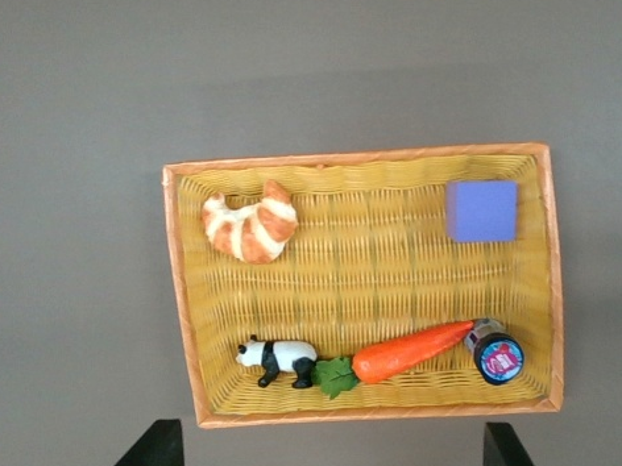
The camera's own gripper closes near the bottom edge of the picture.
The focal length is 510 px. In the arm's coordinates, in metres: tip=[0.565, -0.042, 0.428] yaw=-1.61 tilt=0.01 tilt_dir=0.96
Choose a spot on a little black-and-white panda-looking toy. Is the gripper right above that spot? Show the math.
Little black-and-white panda-looking toy: pixel (277, 358)
Spot straight below the gripper: (361, 284)
Error right in the image ≈ -0.095 m
Error up in the image ≈ -0.079 m
Image right, in the arm's axes = (cos(yaw), sin(yaw)) = (cos(-1.61), sin(-1.61)) = (-0.039, -0.999)
Image up, in the arm's axes = (-sin(yaw), cos(yaw)) = (0.999, -0.039)
Move = error right × image right + error up × image up = -0.095 × (-0.039, -0.999) + (-0.079) × (0.999, -0.039) = (-0.075, 0.098) m
Goal = tip + move = (0.565, -0.042) + (-0.075, 0.098) = (0.490, 0.056) m
Length of the move = √((-0.075)² + 0.098²) = 0.123 m
Lined up (within 0.02 m)? 0.123 ≥ 0.02, so no
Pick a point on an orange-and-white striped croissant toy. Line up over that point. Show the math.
Orange-and-white striped croissant toy: pixel (253, 233)
Spot straight below the gripper: (361, 284)
Error right in the image ≈ -0.111 m
Error up in the image ≈ 0.062 m
Image right, in the arm's axes = (cos(yaw), sin(yaw)) = (cos(-1.61), sin(-1.61)) = (-0.039, -0.999)
Image up, in the arm's axes = (-sin(yaw), cos(yaw)) = (0.999, -0.039)
Move = error right × image right + error up × image up = -0.111 × (-0.039, -0.999) + 0.062 × (0.999, -0.039) = (0.066, 0.108) m
Goal = tip + move = (0.565, -0.042) + (0.066, 0.108) = (0.631, 0.066) m
Length of the move = √(0.066² + 0.108²) = 0.127 m
Lined up before the move (within 0.02 m)? 0.127 ≥ 0.02, so no
